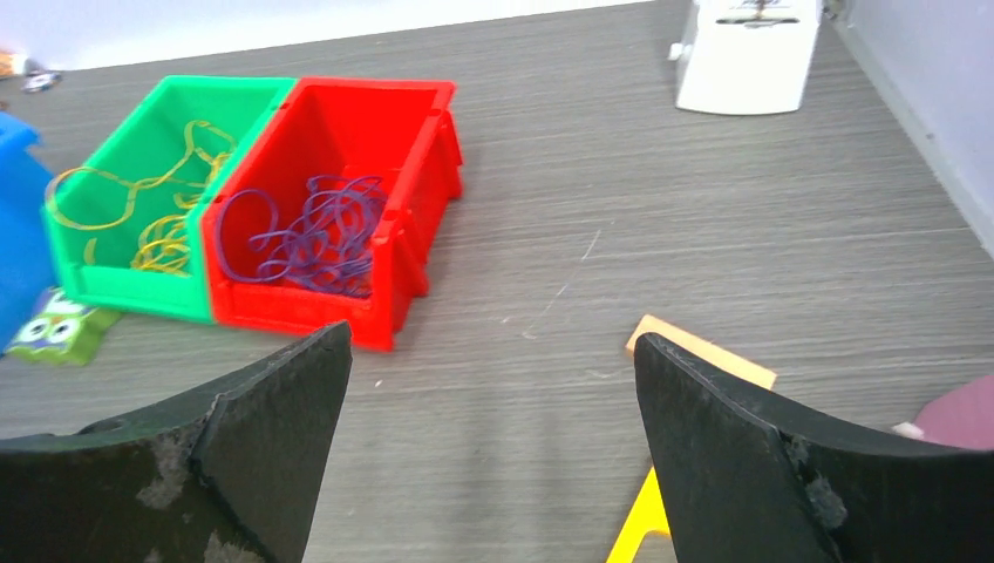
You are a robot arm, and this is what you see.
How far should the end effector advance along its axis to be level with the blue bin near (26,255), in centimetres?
15.1 centimetres.
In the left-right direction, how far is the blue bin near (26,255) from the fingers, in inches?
Left by 12.7 inches.
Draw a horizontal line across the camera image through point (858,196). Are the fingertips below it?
Yes.
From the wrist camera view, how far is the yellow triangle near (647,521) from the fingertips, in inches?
5.6 inches.
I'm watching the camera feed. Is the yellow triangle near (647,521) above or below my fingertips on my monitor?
Below.
